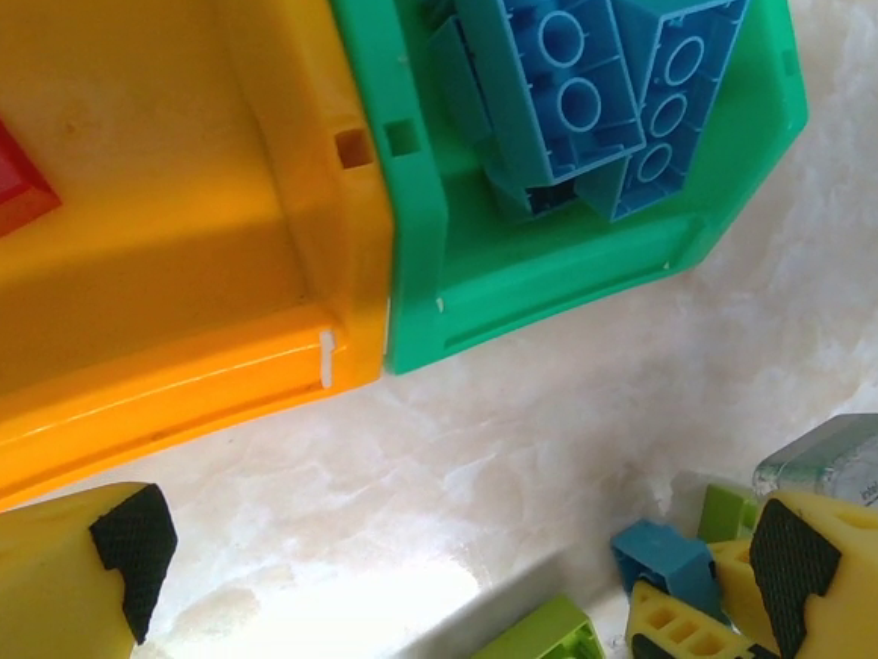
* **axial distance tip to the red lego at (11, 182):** 65 mm
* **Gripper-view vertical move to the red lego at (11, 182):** Up
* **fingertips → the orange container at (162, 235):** 129 mm
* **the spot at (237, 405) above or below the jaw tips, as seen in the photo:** Above
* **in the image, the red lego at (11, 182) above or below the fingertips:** Above
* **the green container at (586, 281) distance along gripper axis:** 103 mm
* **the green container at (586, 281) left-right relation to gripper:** Right
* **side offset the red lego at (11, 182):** 105 mm to the left
